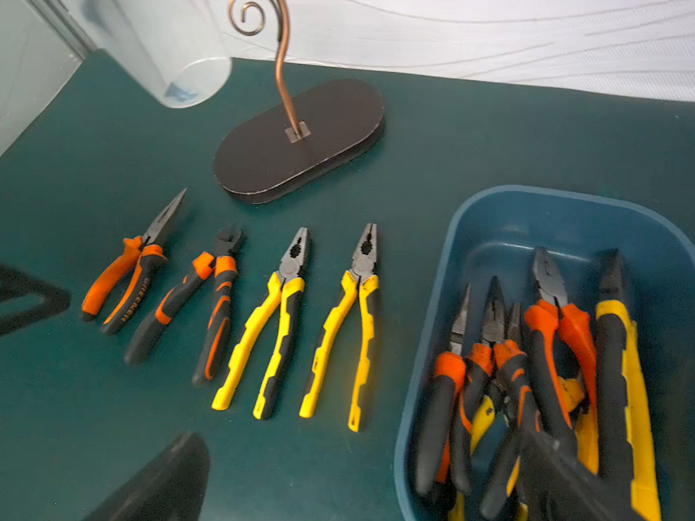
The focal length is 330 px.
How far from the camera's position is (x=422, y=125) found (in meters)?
0.424

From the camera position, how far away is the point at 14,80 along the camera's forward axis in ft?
1.832

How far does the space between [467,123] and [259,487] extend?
42.1cm

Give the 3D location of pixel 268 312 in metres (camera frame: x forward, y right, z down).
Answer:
(0.329, -0.076, 0.048)

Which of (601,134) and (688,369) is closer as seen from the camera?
(688,369)

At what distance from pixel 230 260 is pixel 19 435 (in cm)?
24.7

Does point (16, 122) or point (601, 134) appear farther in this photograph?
point (16, 122)

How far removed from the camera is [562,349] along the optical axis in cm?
25.7

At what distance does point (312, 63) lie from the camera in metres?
0.528

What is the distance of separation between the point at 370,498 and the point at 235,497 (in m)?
0.108

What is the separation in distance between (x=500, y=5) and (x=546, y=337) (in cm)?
34.4

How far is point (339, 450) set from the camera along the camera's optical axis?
268mm

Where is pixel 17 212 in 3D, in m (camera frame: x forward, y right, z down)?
(0.479, -0.461, -0.063)

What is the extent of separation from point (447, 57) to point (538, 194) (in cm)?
25.7

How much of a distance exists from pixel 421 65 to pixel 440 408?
0.421 m

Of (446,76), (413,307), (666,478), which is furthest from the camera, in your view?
(446,76)

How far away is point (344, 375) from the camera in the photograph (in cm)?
29.6

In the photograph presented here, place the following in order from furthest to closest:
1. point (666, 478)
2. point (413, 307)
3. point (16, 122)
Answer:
point (16, 122)
point (413, 307)
point (666, 478)

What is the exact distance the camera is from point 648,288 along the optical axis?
0.264 m

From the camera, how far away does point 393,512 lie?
242 millimetres

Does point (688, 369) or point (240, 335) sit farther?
point (240, 335)

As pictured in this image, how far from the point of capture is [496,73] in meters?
0.429

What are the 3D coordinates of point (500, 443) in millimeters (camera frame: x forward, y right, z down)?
(226, 106, 118)
